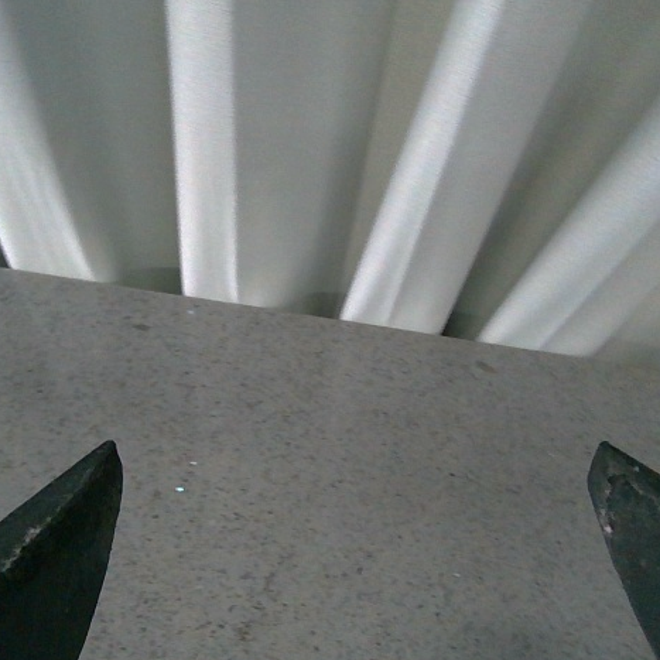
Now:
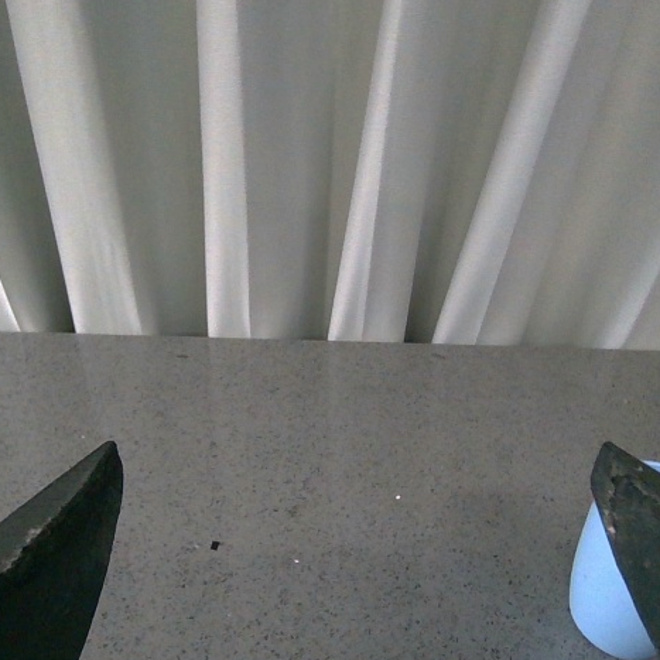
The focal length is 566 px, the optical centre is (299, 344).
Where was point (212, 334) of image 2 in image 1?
[187, 291]
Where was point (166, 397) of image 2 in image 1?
[106, 399]
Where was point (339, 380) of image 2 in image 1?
[345, 395]
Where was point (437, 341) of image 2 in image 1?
[487, 338]
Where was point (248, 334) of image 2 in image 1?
[234, 297]
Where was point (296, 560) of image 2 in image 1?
out of view
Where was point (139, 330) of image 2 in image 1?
[88, 273]
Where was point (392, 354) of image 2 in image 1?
[423, 347]
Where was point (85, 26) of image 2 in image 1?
out of view
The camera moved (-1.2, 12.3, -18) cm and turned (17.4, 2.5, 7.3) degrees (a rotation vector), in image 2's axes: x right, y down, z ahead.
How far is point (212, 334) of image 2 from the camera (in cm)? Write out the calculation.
Match in image 1: (187, 291)
Lens distortion: small
With the camera's turn undone = (187, 291) rotated by (-17.4, -2.5, -7.3) degrees = (163, 482)
Disparity in y = 482 - 334 = 148 px
Pixels from centre = 482 - 344 = 138 px
Depth = (focal length * move down - pixels from centre * move ahead) / disparity = (566 * 12.3 - 138 * (-18)) / 148 = (6961.8 - (-2484)) / 148 = 9445.8 / 148 = 63.8 cm
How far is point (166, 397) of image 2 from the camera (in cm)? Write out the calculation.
Match in image 1: (106, 399)
Lens distortion: small
With the camera's turn undone = (106, 399) rotated by (-17.4, -2.5, -7.3) degrees = (80, 615)
Disparity in y = 615 - 397 = 218 px
Pixels from centre = 615 - 344 = 271 px
Depth = (focal length * move down - pixels from centre * move ahead) / disparity = (566 * 12.3 - 271 * (-18)) / 218 = (6961.8 - (-4878)) / 218 = 11839.8 / 218 = 54.3 cm
